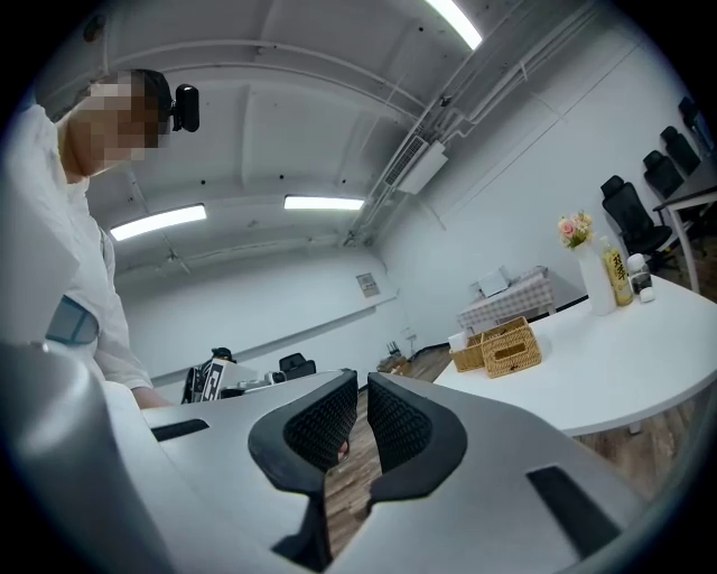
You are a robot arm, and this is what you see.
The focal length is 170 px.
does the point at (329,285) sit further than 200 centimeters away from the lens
Yep.
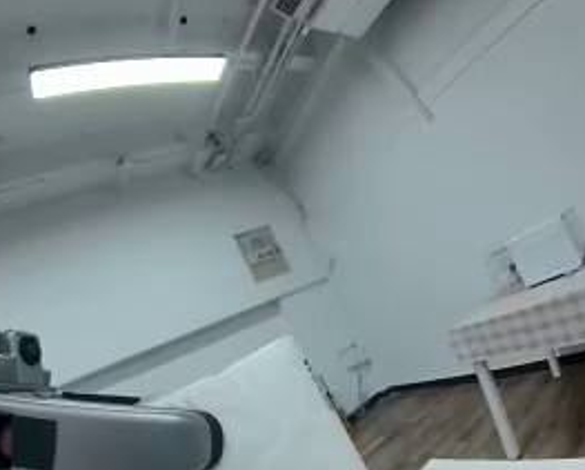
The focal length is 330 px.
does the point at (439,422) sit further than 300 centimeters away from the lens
Nope.
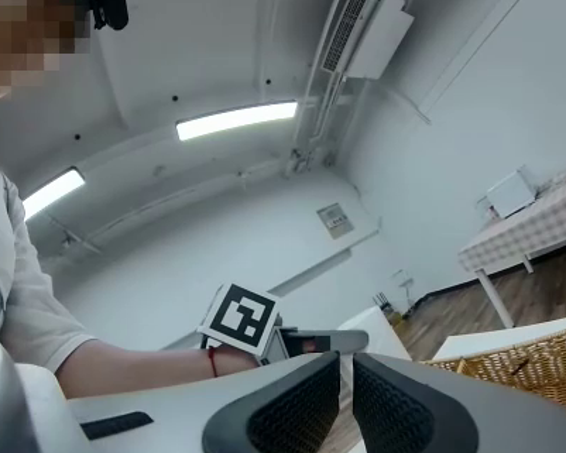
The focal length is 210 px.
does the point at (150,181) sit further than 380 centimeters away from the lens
Nope.
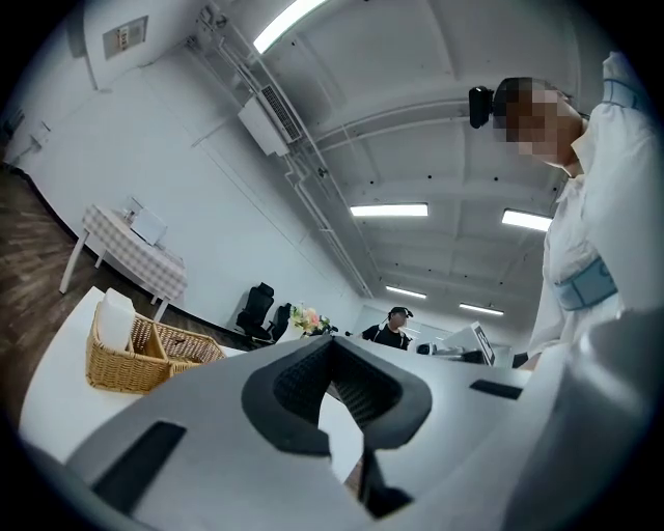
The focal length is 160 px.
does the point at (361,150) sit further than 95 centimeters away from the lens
Yep.
